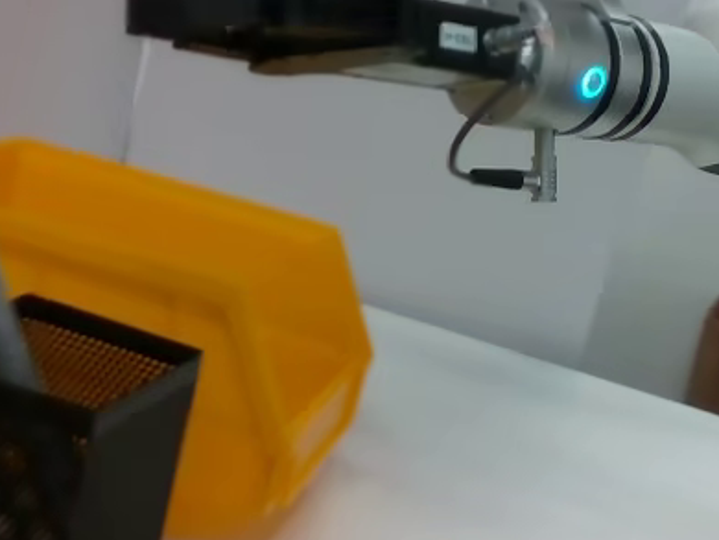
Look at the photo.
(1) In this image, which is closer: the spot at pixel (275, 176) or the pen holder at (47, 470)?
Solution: the pen holder at (47, 470)
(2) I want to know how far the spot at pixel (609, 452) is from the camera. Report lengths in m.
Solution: 0.691 meters
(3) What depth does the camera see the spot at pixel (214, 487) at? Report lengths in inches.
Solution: 18.6 inches
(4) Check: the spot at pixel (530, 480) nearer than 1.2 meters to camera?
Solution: yes
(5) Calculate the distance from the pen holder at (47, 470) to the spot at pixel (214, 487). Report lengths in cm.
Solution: 14.1 centimeters
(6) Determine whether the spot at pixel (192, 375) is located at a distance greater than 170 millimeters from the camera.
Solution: yes
